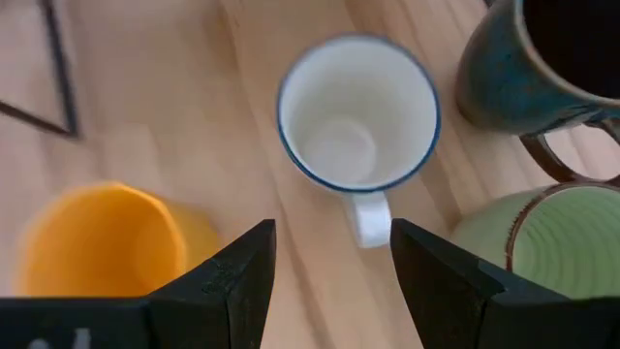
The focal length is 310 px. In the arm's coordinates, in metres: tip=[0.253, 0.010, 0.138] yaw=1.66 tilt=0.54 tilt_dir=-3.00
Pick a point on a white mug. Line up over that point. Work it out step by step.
White mug: at (362, 156)
Going straight down, the gripper lands at: (324, 231)
Error right in the image ~ 0.033 m
Error up in the image ~ 0.061 m
Image right, in the arm's axes = (cos(yaw), sin(yaw)) = (cos(1.66), sin(1.66)) = (-0.089, 0.996)
Image up, in the arm's axes = (-sin(yaw), cos(yaw)) = (-0.996, -0.089)
Move = error right * image right + error up * image up = 0.033 * (-0.089, 0.996) + 0.061 * (-0.996, -0.089) = (-0.064, 0.027) m
New position = tip + move = (0.253, 0.010) + (-0.064, 0.027) = (0.189, 0.037) m
Distance to move = sqrt((-0.064)**2 + 0.027**2) = 0.069 m
Already lined up (within 0.02 m)? 0.069 >= 0.02, so no
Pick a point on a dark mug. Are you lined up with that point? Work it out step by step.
Dark mug: at (539, 77)
Going straight down, the gripper lands at: (324, 231)
Error right in the image ~ 0.111 m
Error up in the image ~ 0.079 m
Image right, in the arm's axes = (cos(yaw), sin(yaw)) = (cos(1.66), sin(1.66)) = (-0.089, 0.996)
Image up, in the arm's axes = (-sin(yaw), cos(yaw)) = (-0.996, -0.089)
Move = error right * image right + error up * image up = 0.111 * (-0.089, 0.996) + 0.079 * (-0.996, -0.089) = (-0.089, 0.104) m
New position = tip + move = (0.253, 0.010) + (-0.089, 0.104) = (0.164, 0.114) m
Distance to move = sqrt((-0.089)**2 + 0.104**2) = 0.137 m
Lined up (within 0.02 m)? 0.137 >= 0.02, so no
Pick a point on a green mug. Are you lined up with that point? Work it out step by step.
Green mug: at (543, 233)
Going straight down, the gripper lands at: (324, 231)
Error right in the image ~ 0.154 m
Error up in the image ~ -0.002 m
Image right, in the arm's axes = (cos(yaw), sin(yaw)) = (cos(1.66), sin(1.66)) = (-0.089, 0.996)
Image up, in the arm's axes = (-sin(yaw), cos(yaw)) = (-0.996, -0.089)
Move = error right * image right + error up * image up = 0.154 * (-0.089, 0.996) + (-0.002) * (-0.996, -0.089) = (-0.012, 0.154) m
New position = tip + move = (0.253, 0.010) + (-0.012, 0.154) = (0.241, 0.164) m
Distance to move = sqrt((-0.012)**2 + 0.154**2) = 0.154 m
Lined up (within 0.02 m)? 0.154 >= 0.02, so no
